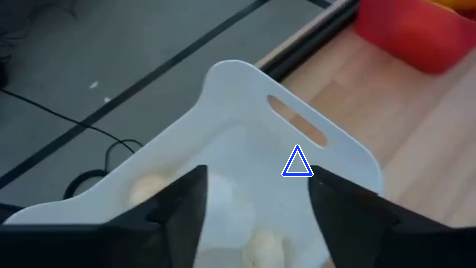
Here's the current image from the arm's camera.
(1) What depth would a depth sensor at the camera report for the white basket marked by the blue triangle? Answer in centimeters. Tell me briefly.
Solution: 21.1 centimetres.
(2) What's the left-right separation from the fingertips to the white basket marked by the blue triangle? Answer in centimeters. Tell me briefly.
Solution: Approximately 4.0 centimetres to the right.
